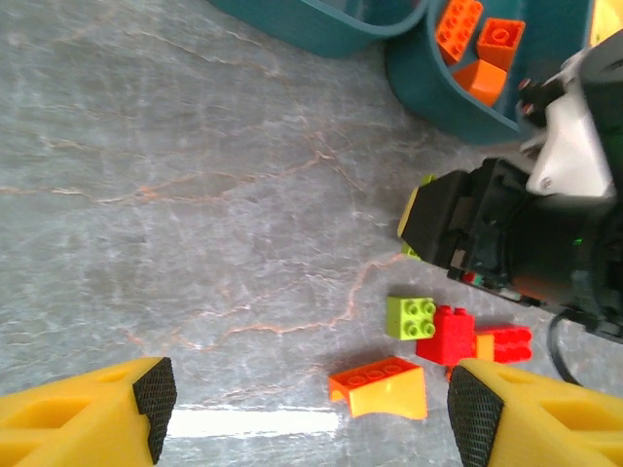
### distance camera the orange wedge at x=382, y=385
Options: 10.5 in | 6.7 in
10.5 in

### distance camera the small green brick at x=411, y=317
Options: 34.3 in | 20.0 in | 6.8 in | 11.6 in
11.6 in

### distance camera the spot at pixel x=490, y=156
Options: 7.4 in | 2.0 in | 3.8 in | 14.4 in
14.4 in

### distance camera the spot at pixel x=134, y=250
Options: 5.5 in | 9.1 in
9.1 in

